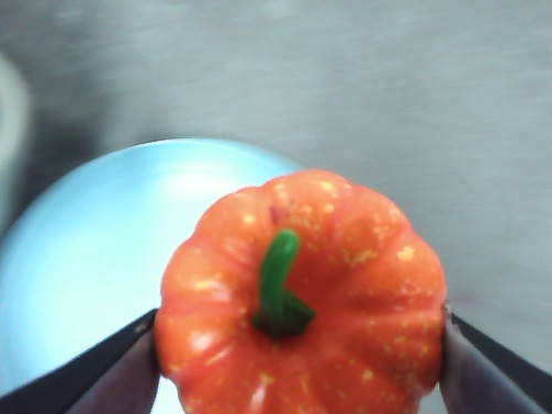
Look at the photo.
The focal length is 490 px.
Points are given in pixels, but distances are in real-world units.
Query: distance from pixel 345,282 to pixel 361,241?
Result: Around 10 millimeters, point to point.
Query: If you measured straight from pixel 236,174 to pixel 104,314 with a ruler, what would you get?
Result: That's roughly 110 millimeters.
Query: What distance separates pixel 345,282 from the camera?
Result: 113 millimeters or so.
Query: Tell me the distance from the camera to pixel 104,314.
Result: 275 millimeters, roughly.
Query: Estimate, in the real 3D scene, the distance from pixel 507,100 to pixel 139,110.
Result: 272 millimeters or so.
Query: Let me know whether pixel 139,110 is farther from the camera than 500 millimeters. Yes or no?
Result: No
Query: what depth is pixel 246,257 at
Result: Pixel 246,257 sits about 115 millimeters away.
